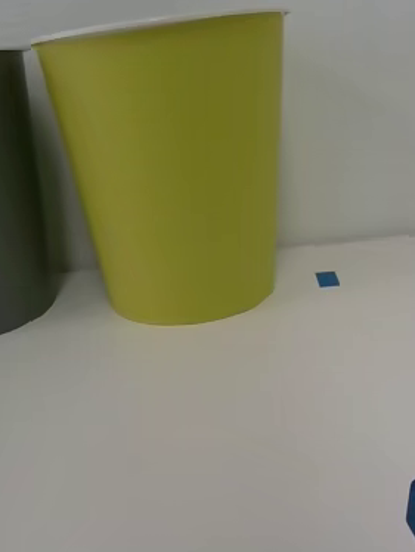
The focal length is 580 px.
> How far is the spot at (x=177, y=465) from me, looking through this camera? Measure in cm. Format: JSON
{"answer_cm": 31.4}
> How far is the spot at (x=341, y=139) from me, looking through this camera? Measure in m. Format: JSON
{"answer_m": 0.618}
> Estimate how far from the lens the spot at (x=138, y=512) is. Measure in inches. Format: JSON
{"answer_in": 11.1}
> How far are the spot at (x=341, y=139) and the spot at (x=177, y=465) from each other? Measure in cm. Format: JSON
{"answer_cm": 42.0}
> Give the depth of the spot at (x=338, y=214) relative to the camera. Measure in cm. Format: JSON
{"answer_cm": 64.8}
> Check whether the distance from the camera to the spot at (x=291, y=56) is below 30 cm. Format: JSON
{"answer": false}
